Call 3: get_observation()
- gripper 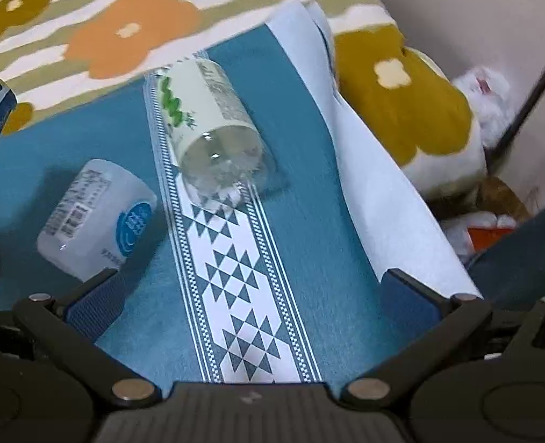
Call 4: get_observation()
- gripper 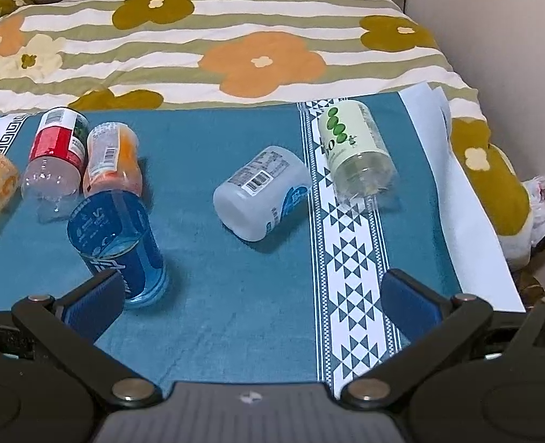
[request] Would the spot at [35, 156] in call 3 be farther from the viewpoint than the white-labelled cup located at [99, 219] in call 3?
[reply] yes
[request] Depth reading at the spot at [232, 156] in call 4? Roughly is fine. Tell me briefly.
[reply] 17 in or so.
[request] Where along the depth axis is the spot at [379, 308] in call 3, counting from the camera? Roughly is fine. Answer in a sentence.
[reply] The depth is 10 in.
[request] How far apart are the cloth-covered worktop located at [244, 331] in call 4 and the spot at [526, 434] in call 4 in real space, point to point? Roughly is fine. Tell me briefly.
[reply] Looks like 11 in.
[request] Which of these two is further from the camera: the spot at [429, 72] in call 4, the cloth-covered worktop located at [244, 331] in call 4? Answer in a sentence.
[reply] The spot at [429, 72] in call 4 is more distant.
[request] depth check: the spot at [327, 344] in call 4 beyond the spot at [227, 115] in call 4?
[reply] no
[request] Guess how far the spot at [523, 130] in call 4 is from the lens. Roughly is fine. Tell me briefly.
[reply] Depth: 31 in.
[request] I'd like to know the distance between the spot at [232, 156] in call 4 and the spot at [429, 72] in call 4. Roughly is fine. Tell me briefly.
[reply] Best guess: 22 in.
